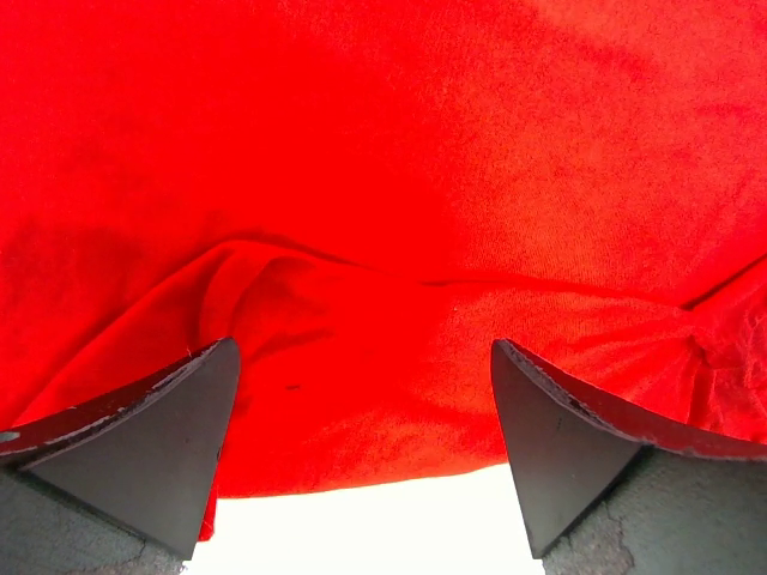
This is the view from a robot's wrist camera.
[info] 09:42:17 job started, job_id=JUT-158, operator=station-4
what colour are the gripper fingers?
dark grey

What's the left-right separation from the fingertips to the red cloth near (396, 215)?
right by 10 mm

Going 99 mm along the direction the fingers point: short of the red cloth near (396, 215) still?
nope

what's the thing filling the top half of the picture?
a piece of fabric

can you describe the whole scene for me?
a bright red cloth with some folds and wrinkles covers most of the view, lying over a white surface that shows at the bottom. two worn dark grey gripper fingers reach in from the lower left and lower right corners.

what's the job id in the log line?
JUT-158

